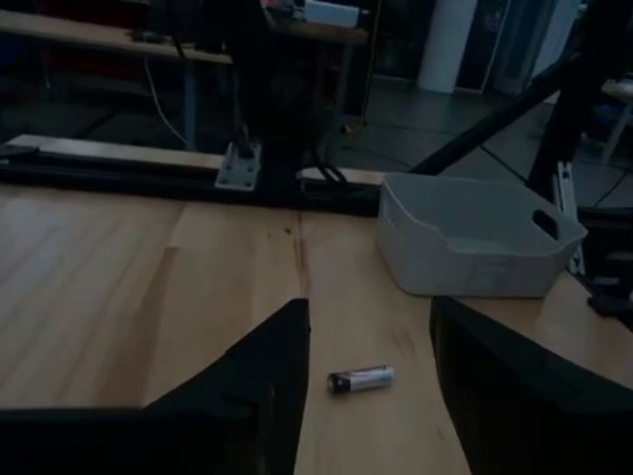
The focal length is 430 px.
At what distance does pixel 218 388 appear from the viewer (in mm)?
62

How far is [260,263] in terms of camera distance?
44.4cm

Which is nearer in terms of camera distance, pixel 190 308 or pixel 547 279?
pixel 190 308

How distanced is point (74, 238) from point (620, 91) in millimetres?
4644

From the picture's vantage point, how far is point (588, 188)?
299.3 centimetres

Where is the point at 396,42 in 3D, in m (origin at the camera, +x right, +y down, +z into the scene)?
(0.945, -2.296, 5.009)

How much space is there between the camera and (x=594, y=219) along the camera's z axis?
0.633 m

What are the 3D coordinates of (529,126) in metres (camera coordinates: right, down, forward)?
(2.146, -1.122, 4.208)

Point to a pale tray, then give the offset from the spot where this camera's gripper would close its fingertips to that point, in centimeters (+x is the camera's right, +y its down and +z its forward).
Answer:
(476, 236), offset (19.2, -2.1, 43.2)

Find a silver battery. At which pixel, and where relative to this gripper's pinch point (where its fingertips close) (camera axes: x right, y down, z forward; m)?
(360, 380), offset (0.018, 0.083, 0.197)

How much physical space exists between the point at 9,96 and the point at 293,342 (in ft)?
13.714

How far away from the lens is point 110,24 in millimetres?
3096

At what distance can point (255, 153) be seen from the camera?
2.123 ft

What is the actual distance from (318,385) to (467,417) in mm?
241

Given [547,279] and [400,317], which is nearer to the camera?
[400,317]

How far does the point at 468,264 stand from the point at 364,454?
22.1 cm

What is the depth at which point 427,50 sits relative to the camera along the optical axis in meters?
4.971

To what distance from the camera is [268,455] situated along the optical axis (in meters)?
0.064

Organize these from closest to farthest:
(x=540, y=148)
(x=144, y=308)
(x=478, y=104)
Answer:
(x=144, y=308) → (x=540, y=148) → (x=478, y=104)
